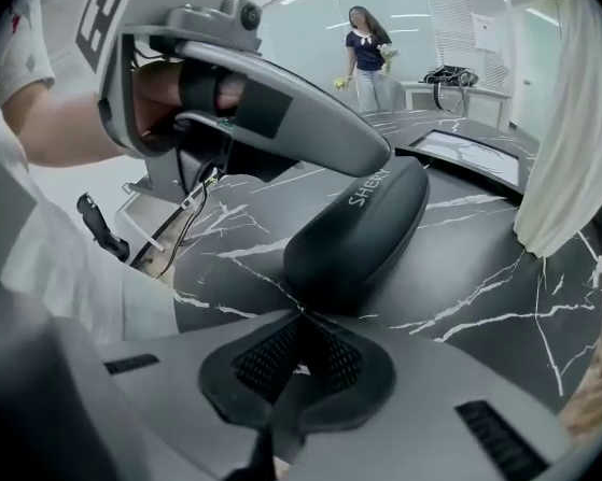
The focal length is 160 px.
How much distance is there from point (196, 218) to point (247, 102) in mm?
317

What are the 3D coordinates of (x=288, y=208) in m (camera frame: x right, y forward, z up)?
(-0.018, 0.223, 0.045)

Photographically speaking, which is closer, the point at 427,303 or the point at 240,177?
the point at 427,303

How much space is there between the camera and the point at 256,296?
148 mm

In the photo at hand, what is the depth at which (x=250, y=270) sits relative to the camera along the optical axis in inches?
6.75

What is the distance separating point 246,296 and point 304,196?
15.5 cm

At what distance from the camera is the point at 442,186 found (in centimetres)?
15.6

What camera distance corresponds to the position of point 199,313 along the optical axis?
154mm

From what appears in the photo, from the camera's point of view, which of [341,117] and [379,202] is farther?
[379,202]

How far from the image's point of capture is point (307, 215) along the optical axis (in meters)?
0.200

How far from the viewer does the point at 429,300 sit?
97mm

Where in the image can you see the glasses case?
(359,232)

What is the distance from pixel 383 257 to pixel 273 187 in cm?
23.9

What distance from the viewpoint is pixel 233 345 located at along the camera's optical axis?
0.149 feet

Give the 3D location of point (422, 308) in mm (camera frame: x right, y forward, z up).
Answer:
(88, 96, -50)

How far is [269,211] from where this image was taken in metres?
0.233

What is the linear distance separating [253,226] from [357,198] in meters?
0.159

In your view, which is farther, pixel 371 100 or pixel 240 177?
pixel 371 100
